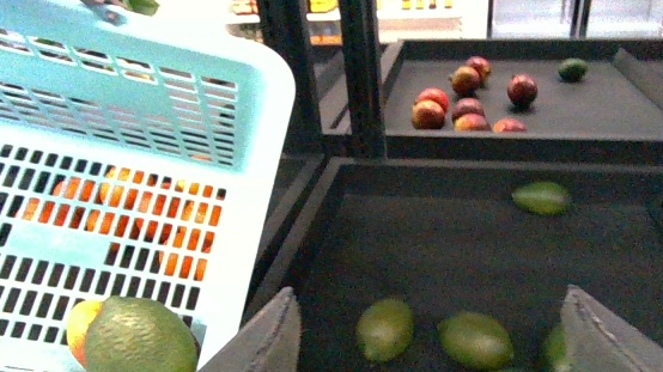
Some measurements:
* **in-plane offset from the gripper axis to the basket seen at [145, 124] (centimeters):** left by 21.1; down by 8.1
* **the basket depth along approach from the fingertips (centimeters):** 30.1
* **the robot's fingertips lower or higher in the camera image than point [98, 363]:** higher
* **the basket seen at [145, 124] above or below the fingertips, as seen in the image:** above
